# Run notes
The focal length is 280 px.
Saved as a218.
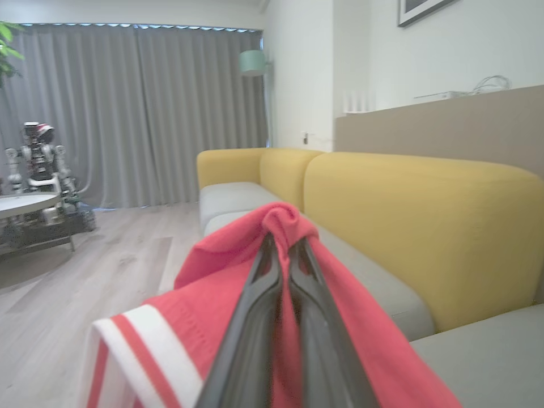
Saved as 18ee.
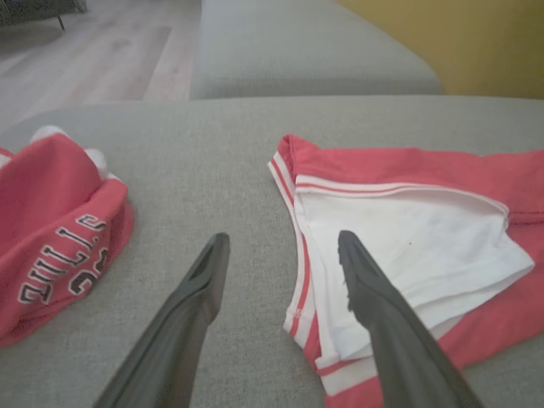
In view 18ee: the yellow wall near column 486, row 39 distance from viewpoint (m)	0.54
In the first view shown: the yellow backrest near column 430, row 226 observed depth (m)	0.73
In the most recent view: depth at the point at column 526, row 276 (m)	0.18
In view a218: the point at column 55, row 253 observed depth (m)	2.09
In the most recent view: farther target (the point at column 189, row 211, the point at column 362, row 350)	point at column 189, row 211
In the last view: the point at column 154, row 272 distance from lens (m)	0.18
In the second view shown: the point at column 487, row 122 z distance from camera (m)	0.34
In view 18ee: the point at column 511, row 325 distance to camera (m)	0.15
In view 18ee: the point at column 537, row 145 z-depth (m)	0.30
